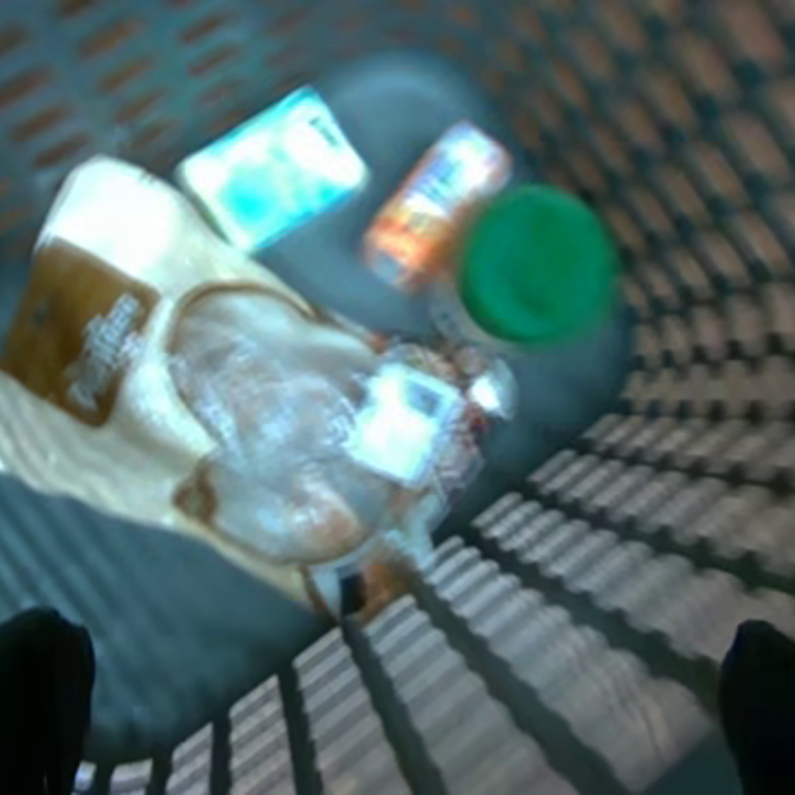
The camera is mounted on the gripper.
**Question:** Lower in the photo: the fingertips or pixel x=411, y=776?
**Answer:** pixel x=411, y=776

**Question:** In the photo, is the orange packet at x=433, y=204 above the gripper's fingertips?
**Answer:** yes

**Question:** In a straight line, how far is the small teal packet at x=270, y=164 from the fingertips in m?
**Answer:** 0.293 m

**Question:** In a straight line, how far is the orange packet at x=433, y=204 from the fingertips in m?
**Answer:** 0.266 m

